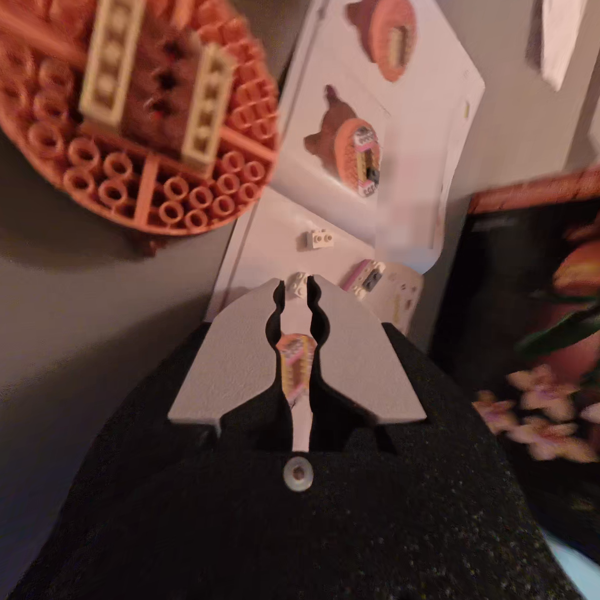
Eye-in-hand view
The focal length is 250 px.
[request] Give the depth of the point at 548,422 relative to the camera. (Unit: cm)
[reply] 17.2
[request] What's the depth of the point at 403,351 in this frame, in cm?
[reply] 8.2
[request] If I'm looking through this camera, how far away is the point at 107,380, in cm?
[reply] 12.9
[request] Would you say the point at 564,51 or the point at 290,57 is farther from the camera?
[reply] point at 564,51
